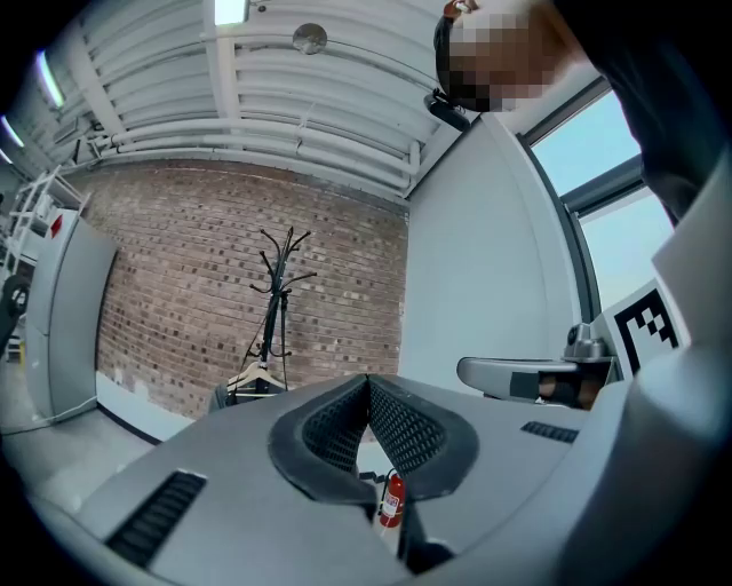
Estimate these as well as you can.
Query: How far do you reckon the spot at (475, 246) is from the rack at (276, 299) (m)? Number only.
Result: 1.144
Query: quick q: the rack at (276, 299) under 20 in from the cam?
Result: nope
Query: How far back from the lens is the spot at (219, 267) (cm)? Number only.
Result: 101.0
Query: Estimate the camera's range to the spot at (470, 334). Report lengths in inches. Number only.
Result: 32.3
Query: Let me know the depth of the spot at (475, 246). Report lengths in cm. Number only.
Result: 89.6
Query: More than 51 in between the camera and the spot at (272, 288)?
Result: nope
